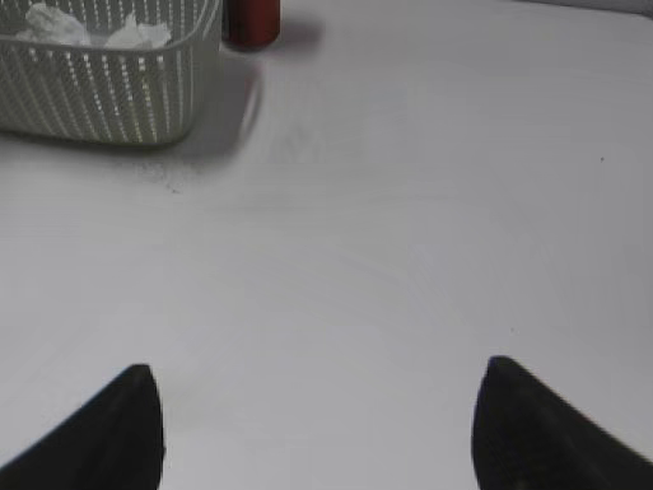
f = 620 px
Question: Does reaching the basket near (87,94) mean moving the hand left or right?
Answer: Left

